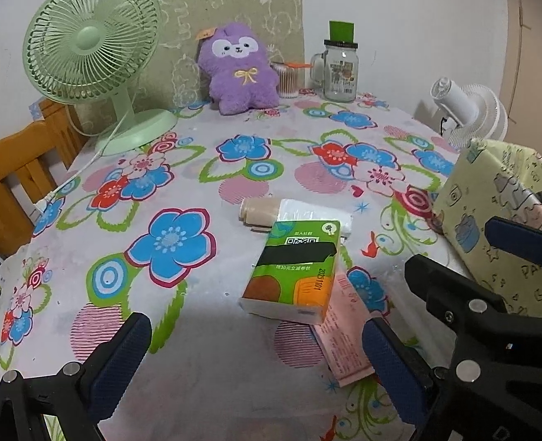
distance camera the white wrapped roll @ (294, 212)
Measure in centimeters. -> The white wrapped roll @ (294, 212) appears at a camera distance of 21.4 cm.
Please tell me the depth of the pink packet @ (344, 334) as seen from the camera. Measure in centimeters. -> The camera is separated from the pink packet @ (344, 334) by 14.3 cm.
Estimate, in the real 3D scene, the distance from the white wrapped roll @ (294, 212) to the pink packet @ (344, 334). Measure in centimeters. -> The white wrapped roll @ (294, 212) and the pink packet @ (344, 334) are 10.8 cm apart.
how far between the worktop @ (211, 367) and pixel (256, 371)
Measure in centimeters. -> The vector from the worktop @ (211, 367) to pixel (256, 371) has a length of 2.9 cm.
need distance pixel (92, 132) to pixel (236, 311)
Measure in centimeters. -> The segment joining pixel (92, 132) and pixel (236, 311) has a length of 58.1 cm.
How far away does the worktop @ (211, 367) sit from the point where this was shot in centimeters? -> From the viewpoint of this photo, the worktop @ (211, 367) is 13.7 cm away.
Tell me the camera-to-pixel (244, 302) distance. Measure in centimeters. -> From where the picture was taken, pixel (244, 302) is about 15.6 cm away.
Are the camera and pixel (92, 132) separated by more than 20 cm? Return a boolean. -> true
